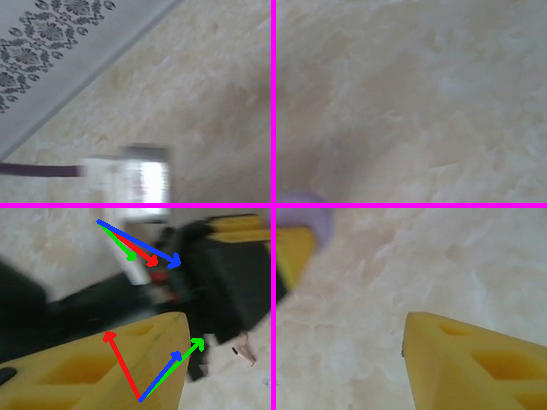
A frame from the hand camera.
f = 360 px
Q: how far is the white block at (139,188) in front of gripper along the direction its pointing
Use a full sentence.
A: Depth-wise, along the approach, the white block at (139,188) lies in front of the fingers by 4.1in.
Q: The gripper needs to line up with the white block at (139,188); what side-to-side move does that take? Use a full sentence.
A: Lining my fingers up with the white block at (139,188) takes a sideways move of 3.2in left.
